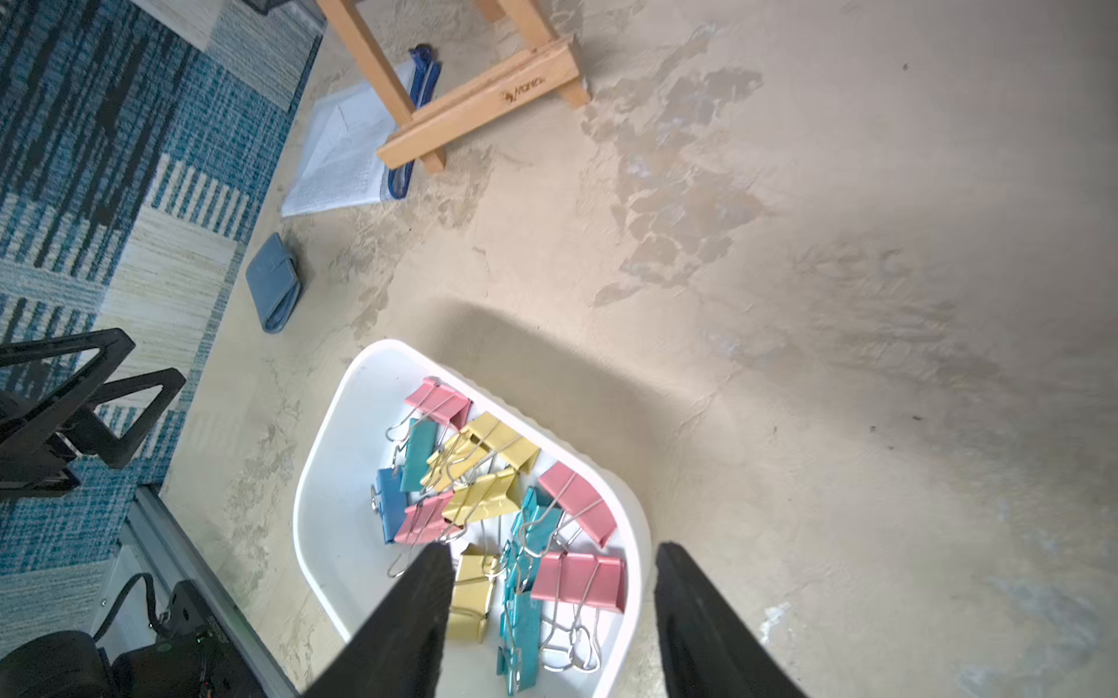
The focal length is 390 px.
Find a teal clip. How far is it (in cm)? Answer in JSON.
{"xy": [421, 442], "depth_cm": 30.9}
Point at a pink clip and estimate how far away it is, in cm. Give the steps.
Pixel: (565, 485)
Endpoints: (549, 469), (612, 533)
Size in pixels = √((612 − 549)² + (533 − 469)²) = 90 px
Real size ≈ 5.2 cm
Distance from the camera = focal length × real size / size in pixels = 390 × 5.2 / 90 = 22.5 cm
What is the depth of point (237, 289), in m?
0.562
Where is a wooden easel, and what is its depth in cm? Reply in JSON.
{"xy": [541, 68], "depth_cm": 27.9}
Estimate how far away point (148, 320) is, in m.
0.548
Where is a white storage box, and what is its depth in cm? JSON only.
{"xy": [343, 554], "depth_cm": 28.9}
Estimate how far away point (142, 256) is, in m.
0.531
